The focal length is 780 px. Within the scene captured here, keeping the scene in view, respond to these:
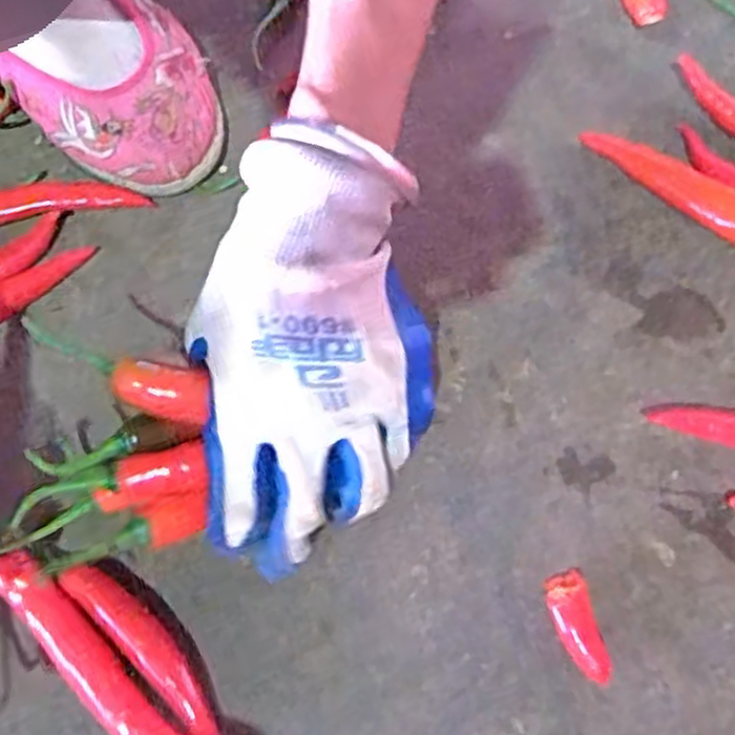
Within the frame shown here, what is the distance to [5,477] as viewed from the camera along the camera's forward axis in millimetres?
357

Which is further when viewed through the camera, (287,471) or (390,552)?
(390,552)

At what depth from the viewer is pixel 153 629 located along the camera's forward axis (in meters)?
0.329

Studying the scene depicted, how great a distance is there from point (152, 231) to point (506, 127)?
20.1cm

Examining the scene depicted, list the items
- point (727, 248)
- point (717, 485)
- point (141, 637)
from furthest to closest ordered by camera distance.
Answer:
1. point (727, 248)
2. point (717, 485)
3. point (141, 637)

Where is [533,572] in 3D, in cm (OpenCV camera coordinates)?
(7.1, 8.6, 35.1)

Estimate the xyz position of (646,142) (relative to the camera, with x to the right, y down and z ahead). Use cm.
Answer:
(14.8, -12.3, 42.0)

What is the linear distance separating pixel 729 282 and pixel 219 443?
0.888 feet

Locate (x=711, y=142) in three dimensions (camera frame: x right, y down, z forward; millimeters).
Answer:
(183, -123, 422)

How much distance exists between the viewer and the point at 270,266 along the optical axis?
288mm

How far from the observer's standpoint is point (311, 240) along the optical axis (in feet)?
0.949

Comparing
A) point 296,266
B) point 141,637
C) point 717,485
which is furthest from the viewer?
point 717,485

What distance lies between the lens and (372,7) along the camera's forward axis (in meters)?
0.297

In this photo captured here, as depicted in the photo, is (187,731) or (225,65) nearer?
(187,731)

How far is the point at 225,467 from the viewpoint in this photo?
285mm

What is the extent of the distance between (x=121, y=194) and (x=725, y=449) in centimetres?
32.3

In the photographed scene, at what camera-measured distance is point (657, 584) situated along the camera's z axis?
13.87 inches

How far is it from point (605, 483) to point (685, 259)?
4.97 inches

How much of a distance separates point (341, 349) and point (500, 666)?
152 millimetres

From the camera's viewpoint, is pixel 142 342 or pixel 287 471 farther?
pixel 142 342

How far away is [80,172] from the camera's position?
0.415 meters

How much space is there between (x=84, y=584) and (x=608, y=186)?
321 millimetres

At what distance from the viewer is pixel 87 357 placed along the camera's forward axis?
0.379 metres
